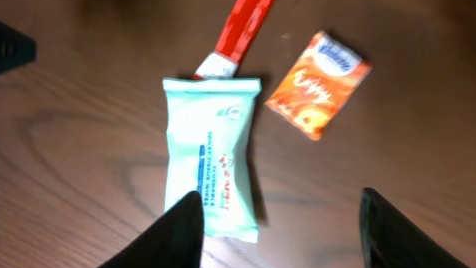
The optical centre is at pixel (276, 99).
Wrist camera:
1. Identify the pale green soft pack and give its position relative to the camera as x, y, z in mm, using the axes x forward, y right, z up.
(263, -52, -4)
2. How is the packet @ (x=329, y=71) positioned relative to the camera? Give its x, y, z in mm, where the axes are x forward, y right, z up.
(253, 42, 22)
